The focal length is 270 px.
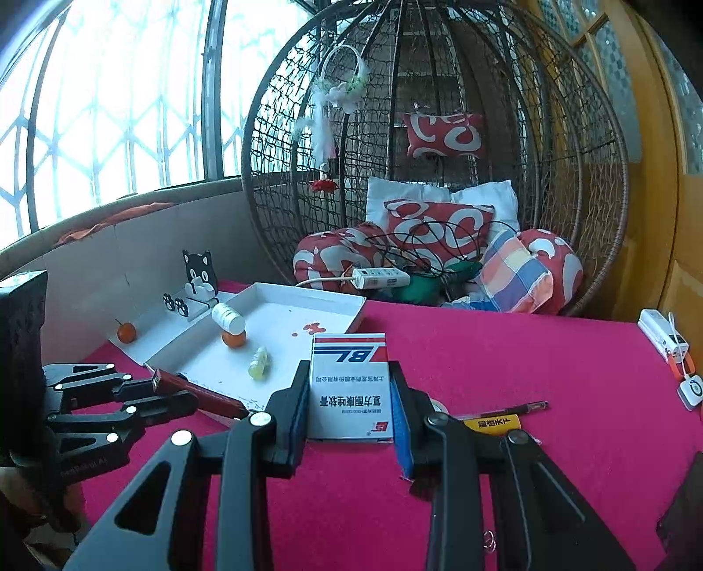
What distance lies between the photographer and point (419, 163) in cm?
97.1

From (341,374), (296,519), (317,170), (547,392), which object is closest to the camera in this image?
(341,374)

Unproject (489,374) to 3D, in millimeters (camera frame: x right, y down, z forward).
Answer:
(193, 106, 323)

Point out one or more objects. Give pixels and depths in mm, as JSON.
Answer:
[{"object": "white medicine box", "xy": [349, 387], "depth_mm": 102}]

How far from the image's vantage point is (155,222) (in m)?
0.52

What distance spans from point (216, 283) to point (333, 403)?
0.53 m

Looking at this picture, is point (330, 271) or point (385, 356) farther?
point (330, 271)

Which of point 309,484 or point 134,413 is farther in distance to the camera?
point 309,484

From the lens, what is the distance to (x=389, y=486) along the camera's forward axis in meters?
0.20

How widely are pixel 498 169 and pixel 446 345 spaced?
0.84 m

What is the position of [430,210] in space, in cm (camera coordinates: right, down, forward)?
(28.1, -29.4, 86.0)

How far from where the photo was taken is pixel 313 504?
0.19 meters

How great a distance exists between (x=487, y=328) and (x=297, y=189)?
671mm

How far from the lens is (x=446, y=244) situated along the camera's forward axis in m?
0.82

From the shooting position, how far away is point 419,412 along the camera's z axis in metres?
0.08

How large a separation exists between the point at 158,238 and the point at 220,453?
667 millimetres

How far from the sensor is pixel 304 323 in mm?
478

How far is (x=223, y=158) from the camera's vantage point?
0.94 metres
